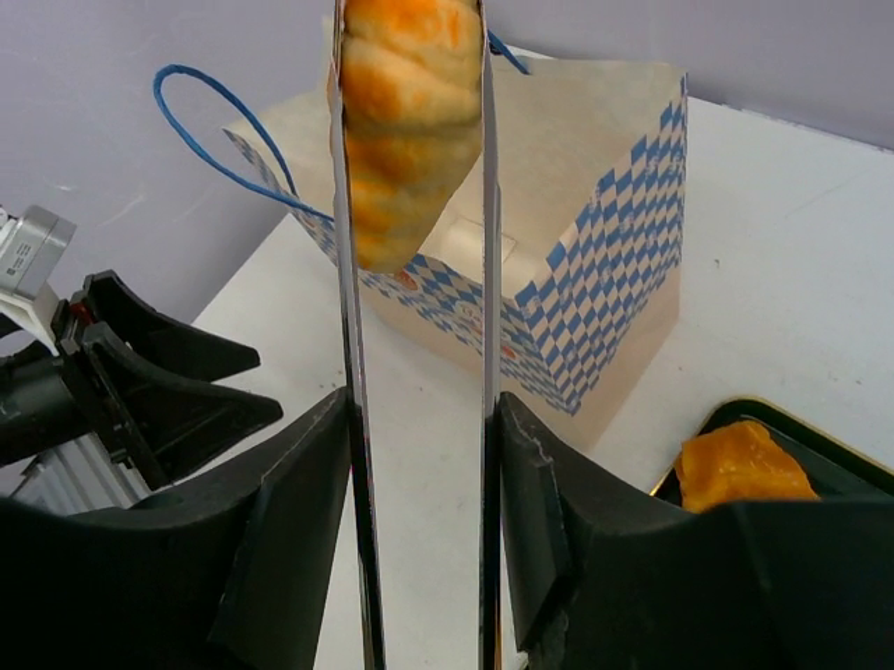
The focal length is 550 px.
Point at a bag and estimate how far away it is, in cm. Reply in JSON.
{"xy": [588, 334], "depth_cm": 34.2}
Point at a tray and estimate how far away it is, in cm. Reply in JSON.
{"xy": [840, 471], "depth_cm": 40.8}
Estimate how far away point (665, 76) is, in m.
0.275
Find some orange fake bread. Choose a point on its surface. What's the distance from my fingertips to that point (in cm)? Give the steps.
Where the fingertips would meet: at (424, 404), depth ≈ 14.9 cm
Orange fake bread: at (411, 52), depth ≈ 12.7 cm
Forward = object depth - fingertip depth = 12.7 - 14.9 = -2.2 cm
Right of the fingertips ≈ -0.2 cm
Down from the fingertips ≈ -8.4 cm
Straight-line distance = √(forward² + right² + down²) = √((-2.2)² + (-0.2)² + (-8.4)²) = 8.7 cm
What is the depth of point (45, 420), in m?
0.305
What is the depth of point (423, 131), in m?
0.133
